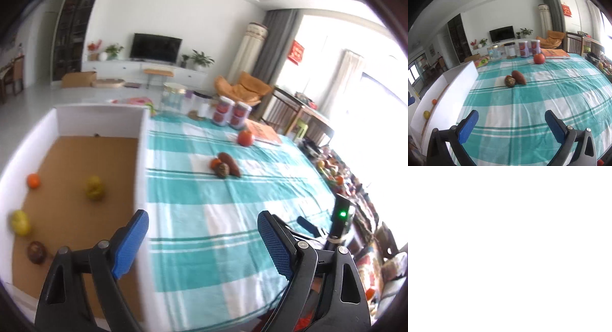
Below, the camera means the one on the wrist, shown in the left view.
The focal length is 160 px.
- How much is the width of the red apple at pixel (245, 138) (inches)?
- I'd say 2.5 in.
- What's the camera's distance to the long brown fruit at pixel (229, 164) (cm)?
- It's 43.5 cm away.
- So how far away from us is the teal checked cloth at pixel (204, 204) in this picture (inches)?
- 13.5 in from the camera.
